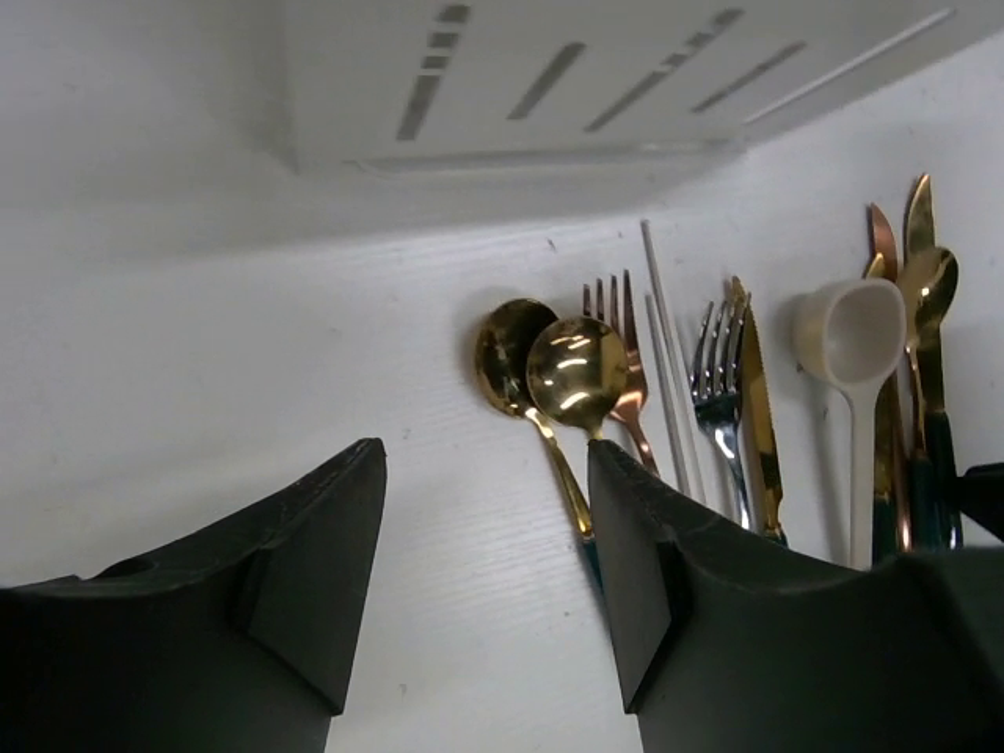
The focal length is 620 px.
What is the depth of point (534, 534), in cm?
24.9
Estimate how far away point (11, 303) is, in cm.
19.2
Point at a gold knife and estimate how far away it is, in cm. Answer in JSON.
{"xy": [755, 380], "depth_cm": 27.1}
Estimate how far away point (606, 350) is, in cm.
22.0
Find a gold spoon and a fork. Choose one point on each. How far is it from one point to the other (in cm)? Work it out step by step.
Gold spoon: at (576, 367), depth ~ 21.7 cm
Fork: at (629, 407), depth ~ 25.3 cm
Difference in the image plane ~ 3.0 cm
Depth difference = 25.3 - 21.7 = 3.6 cm
Distance = sqrt(difference in the image plane**2 + depth difference**2) = sqrt(3.0**2 + 3.6**2) = 4.7 cm
